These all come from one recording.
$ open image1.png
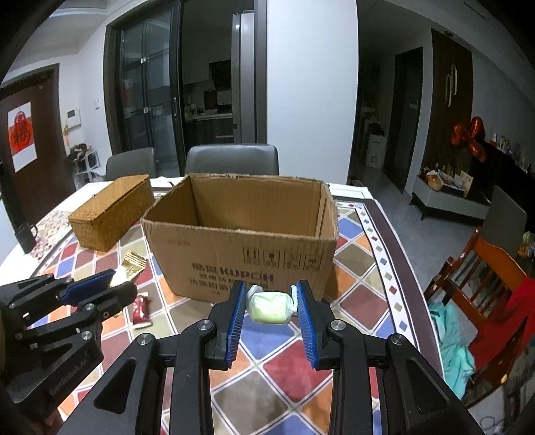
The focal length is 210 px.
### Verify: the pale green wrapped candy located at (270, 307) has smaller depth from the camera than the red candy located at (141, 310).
Yes.

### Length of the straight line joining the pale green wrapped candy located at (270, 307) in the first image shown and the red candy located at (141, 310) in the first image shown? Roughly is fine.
Straight line: 0.26m.

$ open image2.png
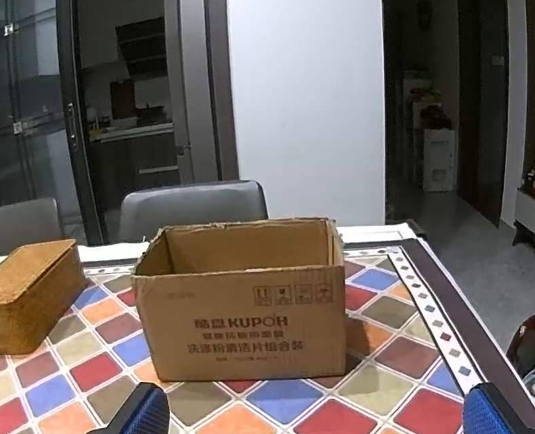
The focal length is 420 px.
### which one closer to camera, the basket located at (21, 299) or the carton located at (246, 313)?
The nearer one is the carton.

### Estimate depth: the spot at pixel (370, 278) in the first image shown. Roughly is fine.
That's 0.34m.

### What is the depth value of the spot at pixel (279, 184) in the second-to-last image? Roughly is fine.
Its depth is about 0.31m.

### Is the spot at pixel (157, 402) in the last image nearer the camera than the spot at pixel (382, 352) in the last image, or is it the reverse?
The spot at pixel (157, 402) in the last image is in front.

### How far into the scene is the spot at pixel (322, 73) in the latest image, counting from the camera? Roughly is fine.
It's roughly 1.53m from the lens.

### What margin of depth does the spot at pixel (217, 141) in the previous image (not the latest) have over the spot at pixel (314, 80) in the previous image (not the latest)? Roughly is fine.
About 2.18m further away.

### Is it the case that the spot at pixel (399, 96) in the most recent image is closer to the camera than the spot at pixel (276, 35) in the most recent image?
No.

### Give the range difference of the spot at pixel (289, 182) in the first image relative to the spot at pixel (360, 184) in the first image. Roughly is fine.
Approximately -1.58m.

